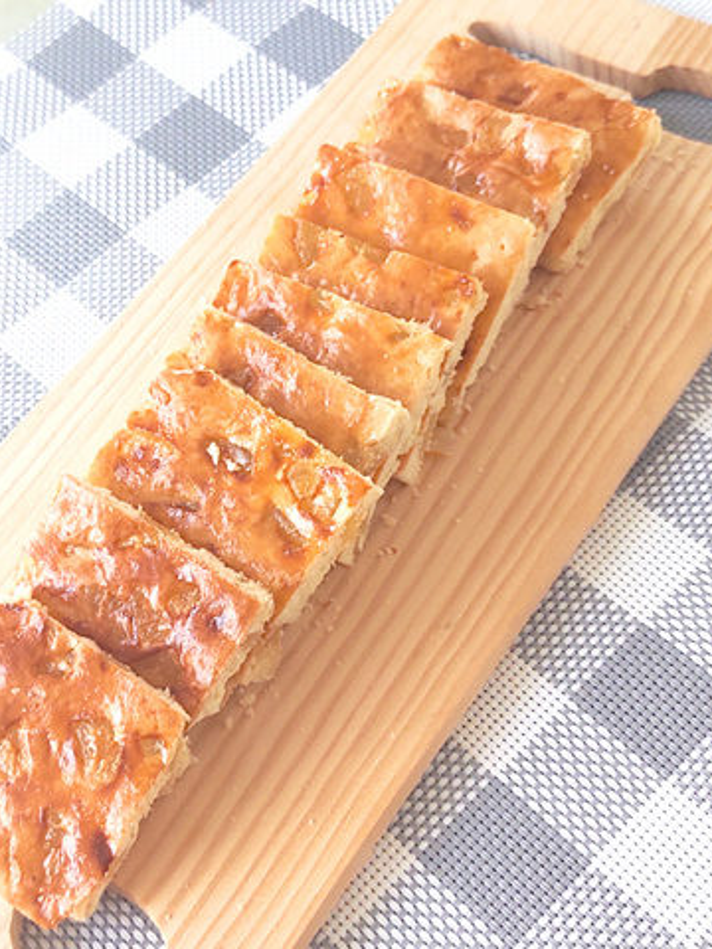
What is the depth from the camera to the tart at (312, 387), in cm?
24.1
